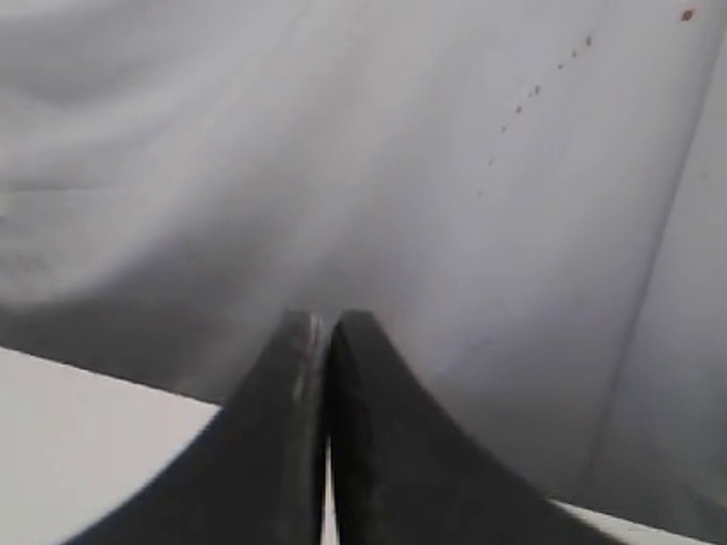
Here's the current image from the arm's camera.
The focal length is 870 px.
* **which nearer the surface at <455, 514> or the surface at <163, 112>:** The surface at <455, 514>.
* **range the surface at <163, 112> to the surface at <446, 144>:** 29.8 cm.
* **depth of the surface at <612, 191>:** 82.3 cm.
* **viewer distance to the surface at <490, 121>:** 83.0 cm.
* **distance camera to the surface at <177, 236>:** 94.6 cm.
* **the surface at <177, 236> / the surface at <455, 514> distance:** 90.2 cm.
